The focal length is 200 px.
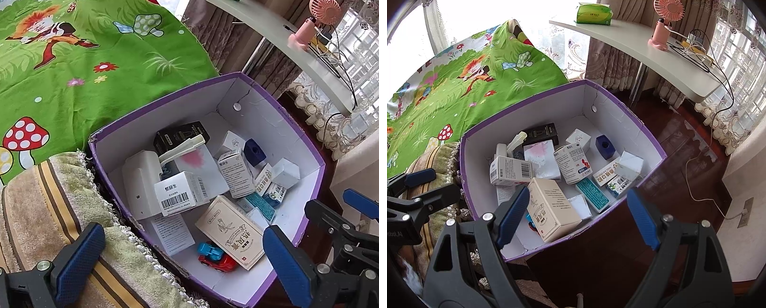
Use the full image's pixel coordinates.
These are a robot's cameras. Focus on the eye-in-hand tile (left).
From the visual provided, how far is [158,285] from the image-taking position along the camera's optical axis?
0.092 m

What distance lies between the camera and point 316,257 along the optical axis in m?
0.875

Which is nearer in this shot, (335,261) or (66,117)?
(335,261)

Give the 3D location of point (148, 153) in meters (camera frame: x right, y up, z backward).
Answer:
(-0.051, 0.002, -0.245)

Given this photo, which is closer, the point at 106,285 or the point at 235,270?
the point at 106,285

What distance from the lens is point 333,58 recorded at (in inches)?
22.27

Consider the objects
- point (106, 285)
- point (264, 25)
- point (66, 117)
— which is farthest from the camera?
point (264, 25)

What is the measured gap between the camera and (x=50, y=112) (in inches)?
7.22

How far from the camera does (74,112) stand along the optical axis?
19.3 cm

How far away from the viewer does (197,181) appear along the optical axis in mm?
235

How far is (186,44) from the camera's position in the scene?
12.53 inches

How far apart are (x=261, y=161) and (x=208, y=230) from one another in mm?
223

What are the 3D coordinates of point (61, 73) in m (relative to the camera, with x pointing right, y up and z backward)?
(-0.178, 0.118, -0.218)

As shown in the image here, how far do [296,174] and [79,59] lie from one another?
0.419m

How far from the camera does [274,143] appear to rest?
1.220ft

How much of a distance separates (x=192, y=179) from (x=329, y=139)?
5.152 feet

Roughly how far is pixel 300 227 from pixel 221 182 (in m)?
0.138
